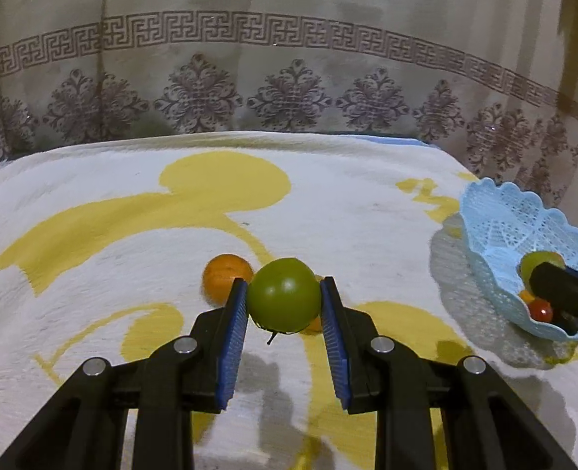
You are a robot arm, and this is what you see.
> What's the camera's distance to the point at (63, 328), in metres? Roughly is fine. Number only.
0.18
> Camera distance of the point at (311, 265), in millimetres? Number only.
265
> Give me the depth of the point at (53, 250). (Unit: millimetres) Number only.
219
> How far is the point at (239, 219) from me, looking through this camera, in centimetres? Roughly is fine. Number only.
29
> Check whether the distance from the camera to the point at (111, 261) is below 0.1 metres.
No
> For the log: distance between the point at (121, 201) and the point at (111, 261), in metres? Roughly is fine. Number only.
0.08
